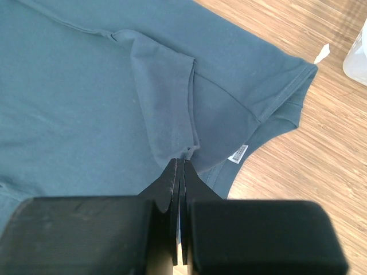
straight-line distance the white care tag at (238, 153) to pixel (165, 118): 0.102 m
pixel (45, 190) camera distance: 0.306 m
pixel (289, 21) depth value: 0.283 m
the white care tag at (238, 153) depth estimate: 0.287 m
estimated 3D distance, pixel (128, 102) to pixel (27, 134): 0.151 m
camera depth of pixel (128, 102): 0.297 m
